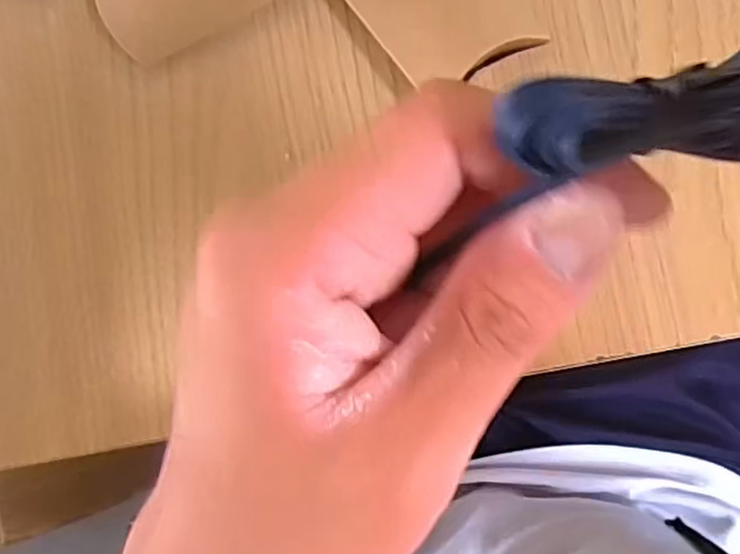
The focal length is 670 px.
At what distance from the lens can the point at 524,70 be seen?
275mm

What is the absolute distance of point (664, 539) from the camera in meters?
0.391

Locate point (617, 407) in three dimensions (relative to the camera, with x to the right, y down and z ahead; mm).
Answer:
(174, 91, 463)

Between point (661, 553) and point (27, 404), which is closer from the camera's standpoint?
point (27, 404)

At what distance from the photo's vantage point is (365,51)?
286 mm

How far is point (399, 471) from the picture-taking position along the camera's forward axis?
0.116m

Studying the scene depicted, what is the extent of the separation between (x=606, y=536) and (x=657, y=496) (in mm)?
83

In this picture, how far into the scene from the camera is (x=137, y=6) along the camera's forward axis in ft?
0.978

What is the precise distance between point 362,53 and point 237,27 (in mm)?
56

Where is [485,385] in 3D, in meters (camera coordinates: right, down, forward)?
(0.021, 0.019, 0.119)

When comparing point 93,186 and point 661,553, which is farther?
point 661,553

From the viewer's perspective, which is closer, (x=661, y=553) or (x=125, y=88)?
(x=125, y=88)

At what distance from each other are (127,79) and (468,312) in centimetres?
23.9

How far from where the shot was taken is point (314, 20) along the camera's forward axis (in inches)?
11.44

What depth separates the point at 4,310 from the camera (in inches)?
12.22

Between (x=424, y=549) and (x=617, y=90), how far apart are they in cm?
36.6

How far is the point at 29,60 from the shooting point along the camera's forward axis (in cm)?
30.7

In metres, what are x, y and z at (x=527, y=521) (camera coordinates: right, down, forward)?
(0.097, 0.149, 0.408)

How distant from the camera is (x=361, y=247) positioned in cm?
11.5

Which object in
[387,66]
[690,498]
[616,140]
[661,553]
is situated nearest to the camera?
[616,140]

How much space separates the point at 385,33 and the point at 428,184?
7.04 inches

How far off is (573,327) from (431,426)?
0.558 feet

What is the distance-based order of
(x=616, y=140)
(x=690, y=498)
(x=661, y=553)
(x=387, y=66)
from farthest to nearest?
1. (x=690, y=498)
2. (x=661, y=553)
3. (x=387, y=66)
4. (x=616, y=140)
